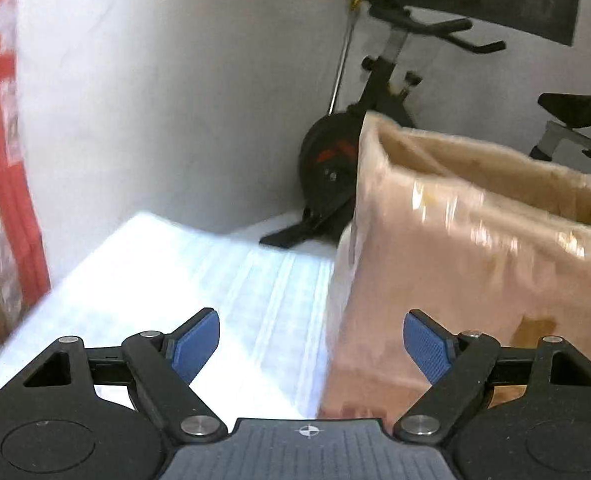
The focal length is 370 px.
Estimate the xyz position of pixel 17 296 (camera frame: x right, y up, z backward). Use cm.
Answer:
(-50.2, -10.7, -52.6)

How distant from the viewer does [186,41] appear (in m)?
0.978

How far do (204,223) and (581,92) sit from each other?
4.648ft

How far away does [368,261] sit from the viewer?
0.197 metres

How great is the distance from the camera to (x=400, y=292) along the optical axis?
0.198 meters

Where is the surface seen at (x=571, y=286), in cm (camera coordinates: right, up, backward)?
(15.8, -2.9, -17.0)

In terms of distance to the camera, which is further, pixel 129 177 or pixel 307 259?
pixel 129 177

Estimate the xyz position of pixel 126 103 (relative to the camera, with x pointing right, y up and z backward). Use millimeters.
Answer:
(-489, 384, -940)

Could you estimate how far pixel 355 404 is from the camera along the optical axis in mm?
260

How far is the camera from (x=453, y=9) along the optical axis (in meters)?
1.173

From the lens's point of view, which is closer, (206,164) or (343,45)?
(206,164)

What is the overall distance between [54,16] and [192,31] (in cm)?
44.0

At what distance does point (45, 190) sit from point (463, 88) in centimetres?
139.9

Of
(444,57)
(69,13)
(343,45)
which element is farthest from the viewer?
(343,45)

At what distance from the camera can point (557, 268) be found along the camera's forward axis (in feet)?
0.549

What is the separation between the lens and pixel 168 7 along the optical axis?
88.1 centimetres

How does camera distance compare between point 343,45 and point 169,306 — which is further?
point 343,45

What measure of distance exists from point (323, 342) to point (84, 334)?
0.260 meters

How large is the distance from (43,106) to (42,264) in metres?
0.442

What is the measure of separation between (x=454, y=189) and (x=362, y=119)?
1104 mm

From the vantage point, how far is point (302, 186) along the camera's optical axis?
148.6 centimetres

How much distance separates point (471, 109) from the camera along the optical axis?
1.171m

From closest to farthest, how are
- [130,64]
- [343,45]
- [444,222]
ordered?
[444,222] < [130,64] < [343,45]
